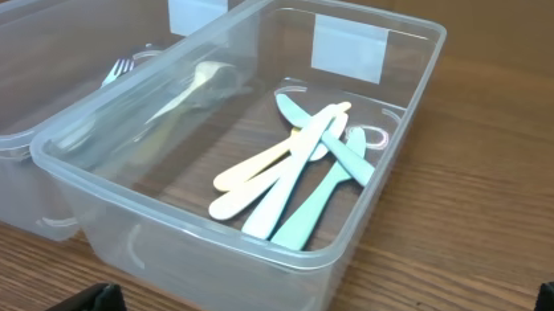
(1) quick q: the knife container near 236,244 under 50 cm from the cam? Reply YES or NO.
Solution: YES
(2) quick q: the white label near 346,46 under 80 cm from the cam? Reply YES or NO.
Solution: YES
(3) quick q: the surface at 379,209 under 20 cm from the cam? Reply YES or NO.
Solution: NO
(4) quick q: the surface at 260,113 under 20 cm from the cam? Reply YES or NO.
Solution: NO
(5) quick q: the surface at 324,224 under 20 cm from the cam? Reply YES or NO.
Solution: NO
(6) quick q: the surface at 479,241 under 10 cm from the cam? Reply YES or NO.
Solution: NO
